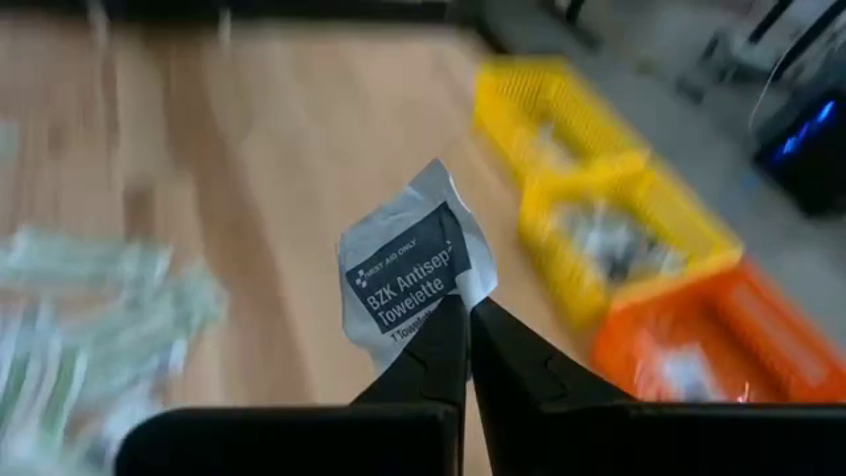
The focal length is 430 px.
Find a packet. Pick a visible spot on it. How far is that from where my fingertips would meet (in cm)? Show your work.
Where the fingertips would meet: at (471, 311), depth ~ 10.9 cm
Packet: at (415, 257), depth ~ 11.2 cm
Forward = object depth - fingertip depth = 11.2 - 10.9 = 0.3 cm
Right of the fingertips ~ -1.4 cm
Down from the fingertips ~ -1.4 cm
Total distance = sqrt(forward**2 + right**2 + down**2) = sqrt(0.3**2 + (-1.4)**2 + (-1.4)**2) = 2.0 cm
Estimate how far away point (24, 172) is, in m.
0.286
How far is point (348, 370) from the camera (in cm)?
26.1
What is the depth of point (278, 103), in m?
0.398
